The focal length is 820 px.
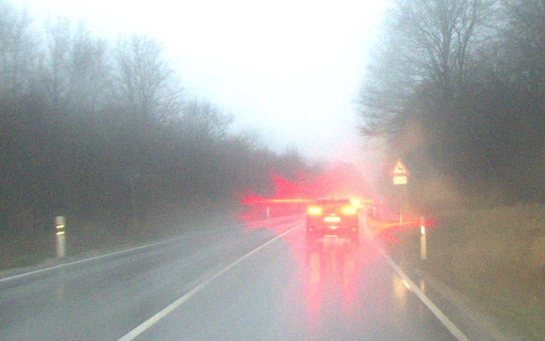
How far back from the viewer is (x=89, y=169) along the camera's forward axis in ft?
155

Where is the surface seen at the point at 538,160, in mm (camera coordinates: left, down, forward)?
(-11156, -412, 33772)

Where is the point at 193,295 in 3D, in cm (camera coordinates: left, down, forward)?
(124, 186, 1297)

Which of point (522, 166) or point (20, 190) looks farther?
point (20, 190)

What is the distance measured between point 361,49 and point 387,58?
1162mm

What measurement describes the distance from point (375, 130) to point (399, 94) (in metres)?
1.75

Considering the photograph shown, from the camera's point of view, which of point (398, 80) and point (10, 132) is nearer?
point (10, 132)

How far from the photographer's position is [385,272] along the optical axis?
35.1 meters

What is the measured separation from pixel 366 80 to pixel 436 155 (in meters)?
4.29

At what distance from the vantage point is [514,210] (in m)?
25.2

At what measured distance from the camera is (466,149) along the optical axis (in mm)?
34656

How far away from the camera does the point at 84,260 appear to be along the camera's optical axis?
2177 centimetres

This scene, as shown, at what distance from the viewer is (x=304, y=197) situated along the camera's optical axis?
26.1 metres

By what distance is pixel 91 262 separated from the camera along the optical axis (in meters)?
21.9

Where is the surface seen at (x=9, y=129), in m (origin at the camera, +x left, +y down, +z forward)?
(9.41, -1.40, 30.51)

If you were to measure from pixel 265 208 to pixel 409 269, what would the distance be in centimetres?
3689

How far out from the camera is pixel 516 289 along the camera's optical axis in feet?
43.2

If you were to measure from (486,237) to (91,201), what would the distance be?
10.3m

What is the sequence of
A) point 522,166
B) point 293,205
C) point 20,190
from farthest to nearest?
1. point 20,190
2. point 522,166
3. point 293,205

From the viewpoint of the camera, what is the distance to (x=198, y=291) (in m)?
13.3

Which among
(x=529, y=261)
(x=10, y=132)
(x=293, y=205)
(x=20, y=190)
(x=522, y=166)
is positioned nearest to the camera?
(x=529, y=261)

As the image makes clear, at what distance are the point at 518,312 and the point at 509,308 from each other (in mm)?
144
